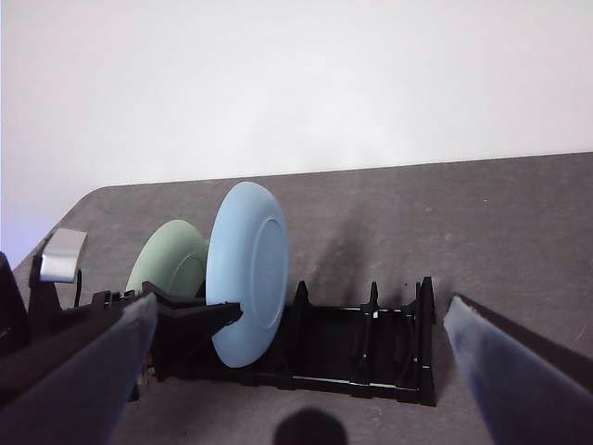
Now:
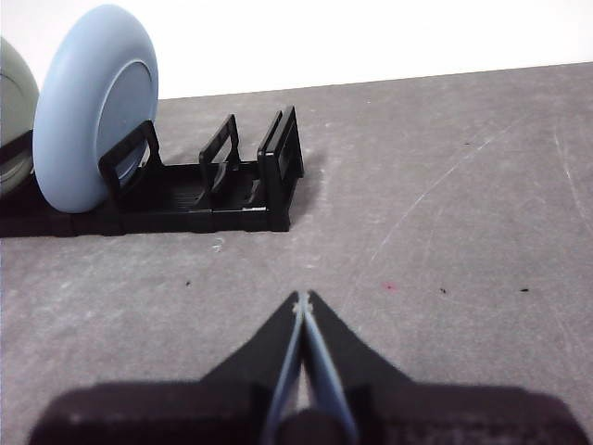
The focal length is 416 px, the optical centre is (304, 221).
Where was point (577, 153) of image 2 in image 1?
out of view
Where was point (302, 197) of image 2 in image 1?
[441, 355]
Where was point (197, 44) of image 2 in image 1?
[310, 130]
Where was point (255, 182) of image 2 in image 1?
[397, 340]
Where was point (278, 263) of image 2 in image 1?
out of view
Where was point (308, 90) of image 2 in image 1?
[418, 170]
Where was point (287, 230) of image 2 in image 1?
[435, 405]
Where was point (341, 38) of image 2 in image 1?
[453, 121]
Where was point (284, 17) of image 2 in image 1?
[395, 106]
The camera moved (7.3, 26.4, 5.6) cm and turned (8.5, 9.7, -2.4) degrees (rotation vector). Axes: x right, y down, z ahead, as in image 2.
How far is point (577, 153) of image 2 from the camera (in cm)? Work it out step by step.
Same point in image 1: out of view, so can't triangulate
Depth ≈ 43.6 cm
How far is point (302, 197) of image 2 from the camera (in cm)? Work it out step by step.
Same point in image 1: (441, 355)
Lens distortion: small
With the camera's turn undone = (441, 355) rotated by (-8.5, -9.7, 2.4) degrees = (365, 424)
Disparity in y = 424 − 197 = 227 px
Pixels from centre = 424 − 221 = 203 px
Depth = (focal length × move down − pixels from centre × move ahead) / disparity = (416 × 26.4 − 203 × 5.6) / 227 = (10982.4 − 1136.8) / 227 = 9845.6 / 227 = 43.4 cm
